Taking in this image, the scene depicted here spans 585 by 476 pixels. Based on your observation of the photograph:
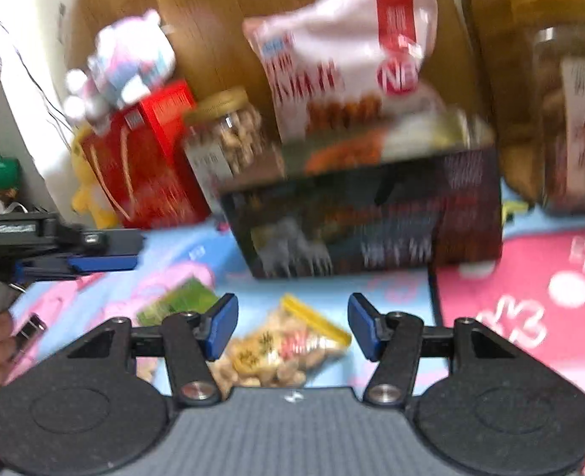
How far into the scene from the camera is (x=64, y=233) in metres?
0.142

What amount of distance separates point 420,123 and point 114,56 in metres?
0.412

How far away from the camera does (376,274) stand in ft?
0.734

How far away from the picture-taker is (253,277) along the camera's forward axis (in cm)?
27.5

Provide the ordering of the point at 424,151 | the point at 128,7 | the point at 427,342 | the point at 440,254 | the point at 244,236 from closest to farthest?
the point at 427,342
the point at 424,151
the point at 440,254
the point at 244,236
the point at 128,7

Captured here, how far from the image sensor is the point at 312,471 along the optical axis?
0.118 feet

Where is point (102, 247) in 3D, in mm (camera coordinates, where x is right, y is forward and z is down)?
(-115, 166, 7)

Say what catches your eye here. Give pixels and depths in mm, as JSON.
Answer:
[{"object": "yellow peanut packet", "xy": [282, 349], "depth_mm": 168}, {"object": "green packet", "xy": [181, 303], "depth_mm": 274}, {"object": "mat", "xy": [553, 292], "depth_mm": 141}, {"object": "dark box", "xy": [368, 224], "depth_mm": 205}]

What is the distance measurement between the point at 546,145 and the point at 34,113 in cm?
100.1

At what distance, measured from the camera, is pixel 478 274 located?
0.183m

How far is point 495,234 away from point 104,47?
0.539m

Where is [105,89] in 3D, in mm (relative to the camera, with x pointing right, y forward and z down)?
(-278, 368, -217)

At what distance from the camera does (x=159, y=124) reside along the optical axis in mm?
372

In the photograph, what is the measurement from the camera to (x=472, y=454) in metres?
0.035

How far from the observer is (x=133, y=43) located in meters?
0.349

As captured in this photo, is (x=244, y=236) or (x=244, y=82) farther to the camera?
(x=244, y=82)

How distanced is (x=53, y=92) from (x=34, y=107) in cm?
7.2

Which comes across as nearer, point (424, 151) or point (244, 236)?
point (424, 151)
